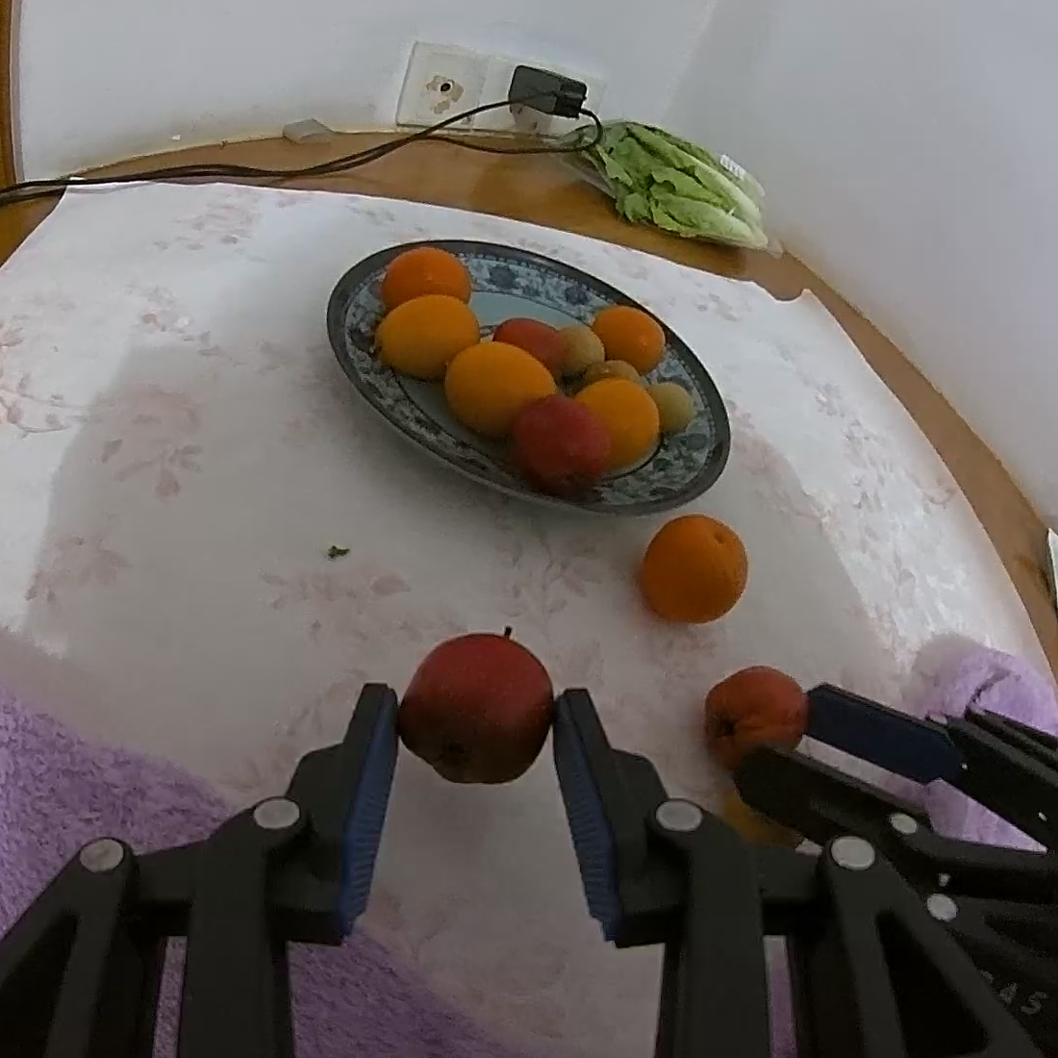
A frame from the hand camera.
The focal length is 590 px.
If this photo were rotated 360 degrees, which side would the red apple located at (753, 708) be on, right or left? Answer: right
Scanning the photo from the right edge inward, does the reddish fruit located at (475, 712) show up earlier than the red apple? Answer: no
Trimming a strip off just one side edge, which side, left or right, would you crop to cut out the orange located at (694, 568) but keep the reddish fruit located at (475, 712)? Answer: right
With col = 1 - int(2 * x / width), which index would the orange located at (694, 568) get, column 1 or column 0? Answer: column 0
